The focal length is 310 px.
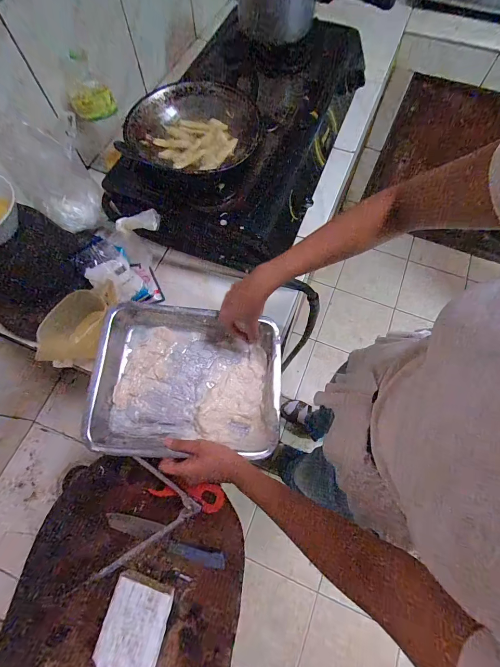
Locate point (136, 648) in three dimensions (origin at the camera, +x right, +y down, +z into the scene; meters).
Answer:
(-0.141, 0.390, 0.382)

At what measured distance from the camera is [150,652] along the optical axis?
0.384 meters

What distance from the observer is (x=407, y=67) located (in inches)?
40.05

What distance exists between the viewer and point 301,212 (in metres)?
0.612

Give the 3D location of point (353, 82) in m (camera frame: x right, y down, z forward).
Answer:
(0.258, -0.628, 0.770)

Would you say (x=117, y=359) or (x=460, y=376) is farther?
(x=117, y=359)

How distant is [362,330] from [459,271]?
49.7cm

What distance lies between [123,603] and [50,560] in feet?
0.450

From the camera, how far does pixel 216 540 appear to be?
0.447 meters

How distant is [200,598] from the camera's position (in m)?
0.431

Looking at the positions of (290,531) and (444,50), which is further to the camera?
(444,50)

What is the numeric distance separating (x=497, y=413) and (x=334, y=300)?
133.4 centimetres

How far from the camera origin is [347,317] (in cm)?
145.1

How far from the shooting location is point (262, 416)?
20.81 inches

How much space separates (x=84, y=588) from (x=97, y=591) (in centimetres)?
1.9

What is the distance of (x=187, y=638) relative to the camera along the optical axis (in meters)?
0.412

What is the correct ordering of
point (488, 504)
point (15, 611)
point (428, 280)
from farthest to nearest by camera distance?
point (428, 280) → point (15, 611) → point (488, 504)

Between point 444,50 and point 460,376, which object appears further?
point 444,50

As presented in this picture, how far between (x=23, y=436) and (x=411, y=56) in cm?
160.0

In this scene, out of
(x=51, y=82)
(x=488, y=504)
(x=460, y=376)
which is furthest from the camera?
(x=51, y=82)

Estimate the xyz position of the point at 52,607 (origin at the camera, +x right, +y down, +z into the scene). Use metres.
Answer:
(-0.274, 0.380, 0.427)

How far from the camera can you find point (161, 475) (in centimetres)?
46.2

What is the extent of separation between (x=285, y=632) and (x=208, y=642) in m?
0.904
